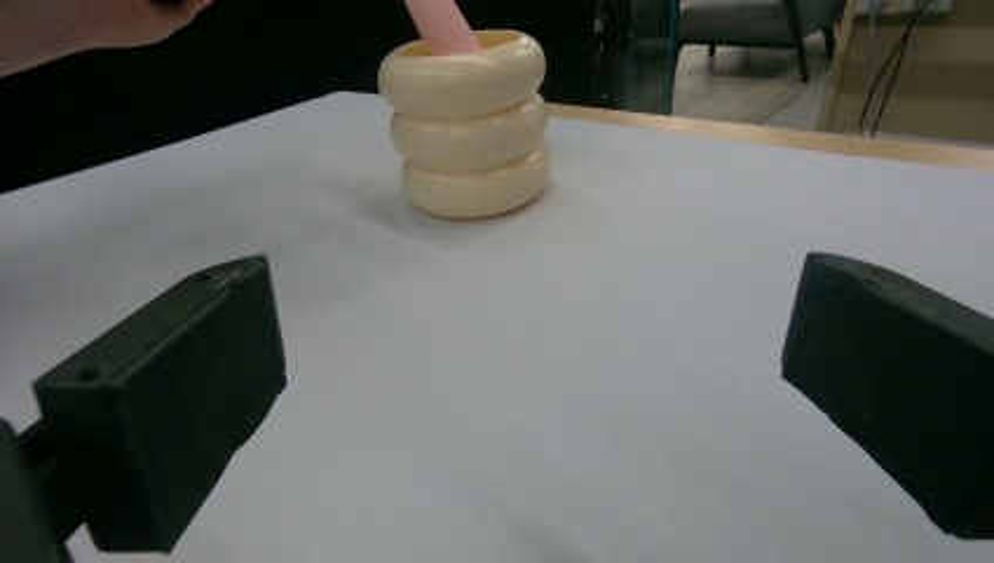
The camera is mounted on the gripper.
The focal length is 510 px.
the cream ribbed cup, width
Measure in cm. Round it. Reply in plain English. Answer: Approximately 10 cm.
